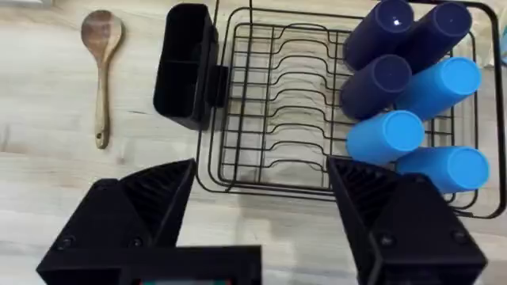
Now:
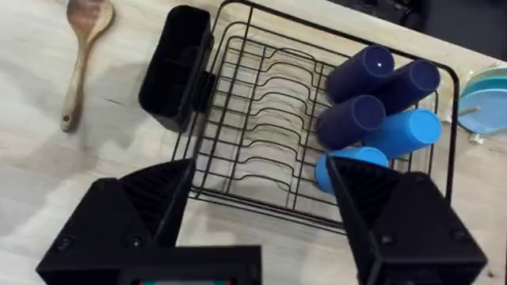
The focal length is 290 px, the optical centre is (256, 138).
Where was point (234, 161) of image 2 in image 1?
[261, 150]
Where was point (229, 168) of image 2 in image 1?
[257, 157]
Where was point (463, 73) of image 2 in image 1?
[504, 6]
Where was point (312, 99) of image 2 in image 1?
[331, 71]
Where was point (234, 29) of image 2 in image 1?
[239, 17]
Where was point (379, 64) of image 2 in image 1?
[396, 18]
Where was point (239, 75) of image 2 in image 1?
[252, 62]
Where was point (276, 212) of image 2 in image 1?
[312, 194]
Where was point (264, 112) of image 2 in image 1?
[283, 94]
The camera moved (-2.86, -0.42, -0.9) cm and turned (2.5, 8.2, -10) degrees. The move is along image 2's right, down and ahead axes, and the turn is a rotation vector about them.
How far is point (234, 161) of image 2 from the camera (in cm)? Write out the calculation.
In image 1: (261, 150)
Lens distortion: small
With the camera's turn undone = (261, 150) rotated by (-2.5, -8.2, 10) degrees = (216, 160)
Shift in x = 216 - 234 = -18 px
Pixels from centre = 216 - 256 = -40 px
Depth = (focal length · move right - pixels from centre · move ahead) / shift = (290 · (-2.86) - (-40) · (-0.9)) / (-18) = (-829.4 - 36) / (-18) = -865.4 / (-18) = 48.1 cm
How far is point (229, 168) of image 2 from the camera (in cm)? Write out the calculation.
In image 1: (257, 157)
Lens distortion: small
With the camera's turn undone = (257, 157) rotated by (-2.5, -8.2, 10) degrees = (211, 166)
Shift in x = 211 - 229 = -18 px
Pixels from centre = 211 - 256 = -45 px
Depth = (focal length · move right - pixels from centre · move ahead) / shift = (290 · (-2.86) - (-45) · (-0.9)) / (-18) = (-829.4 - 40.5) / (-18) = -869.9 / (-18) = 48.3 cm
